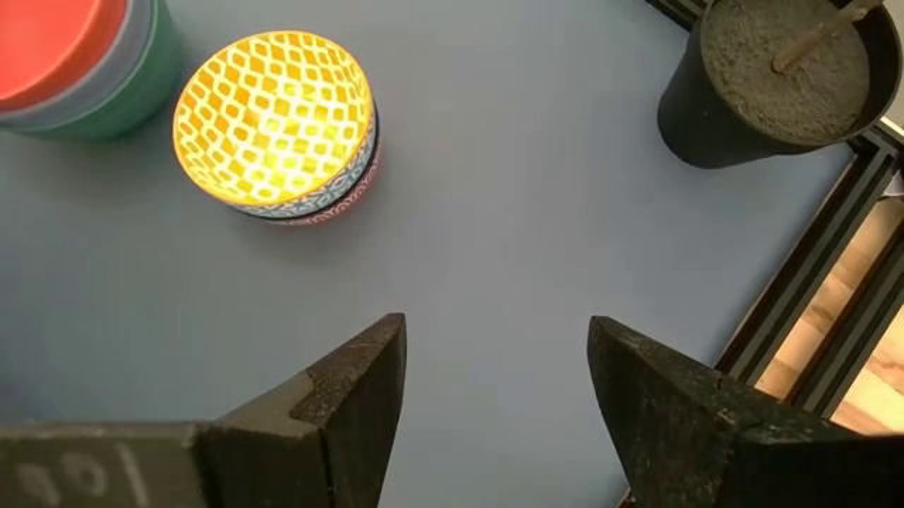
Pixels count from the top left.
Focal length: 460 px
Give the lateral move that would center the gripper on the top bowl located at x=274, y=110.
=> 13.6 cm left.
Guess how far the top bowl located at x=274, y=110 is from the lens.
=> About 31.3 cm.
